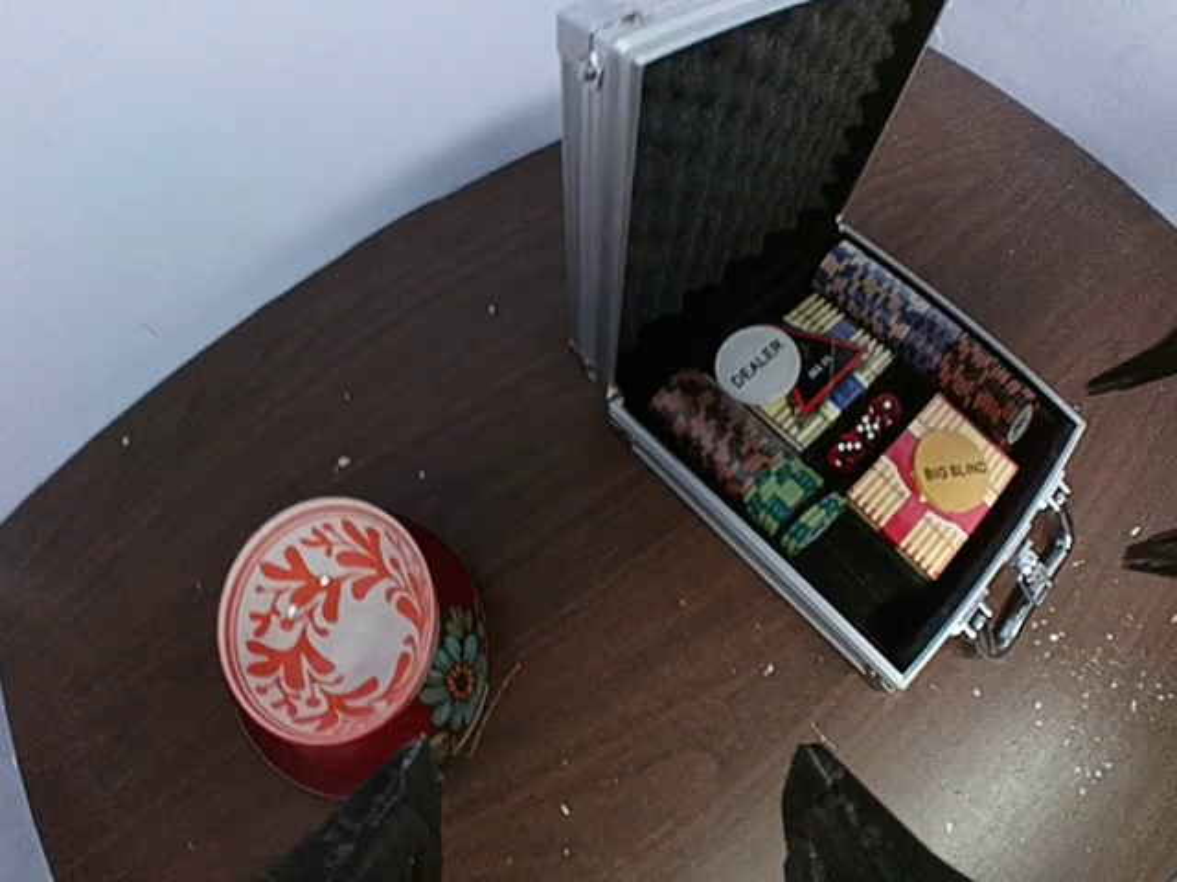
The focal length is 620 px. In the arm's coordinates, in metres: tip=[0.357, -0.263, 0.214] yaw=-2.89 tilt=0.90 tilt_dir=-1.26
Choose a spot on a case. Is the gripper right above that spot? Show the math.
Case: pixel (754, 546)
Going straight down, the gripper lands at: (639, 761)
Gap right in the image ≈ 0.056 m
Gap up in the image ≈ 0.099 m
Image right, in the arm's axes = (cos(yaw), sin(yaw)) = (cos(-2.89), sin(-2.89)) = (-0.969, -0.249)
Image up, in the arm's axes = (-sin(yaw), cos(yaw)) = (0.249, -0.969)
Move = gap right × image right + gap up × image up = 0.056 × (-0.969, -0.249) + 0.099 × (0.249, -0.969) = (-0.030, -0.110) m
New position = tip + move = (0.357, -0.263) + (-0.030, -0.110) = (0.327, -0.373) m
Length of the move = √((-0.030)² + (-0.110)²) = 0.114 m
Lined up (within 0.02 m)? 0.114 ≥ 0.02, so no
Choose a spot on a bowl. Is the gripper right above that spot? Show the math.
Bowl: pixel (341, 625)
Going straight down, the gripper lands at: (639, 761)
Gap right in the image ≈ -0.152 m
Gap up in the image ≈ 0.060 m
Image right, in the arm's axes = (cos(yaw), sin(yaw)) = (cos(-2.89), sin(-2.89)) = (-0.969, -0.249)
Image up, in the arm's axes = (-sin(yaw), cos(yaw)) = (0.249, -0.969)
Move = gap right × image right + gap up × image up = -0.152 × (-0.969, -0.249) + 0.060 × (0.249, -0.969) = (0.162, -0.020) m
New position = tip + move = (0.357, -0.263) + (0.162, -0.020) = (0.519, -0.283) m
Length of the move = √(0.162² + (-0.020)²) = 0.163 m
Lined up (within 0.02 m)? 0.163 ≥ 0.02, so no
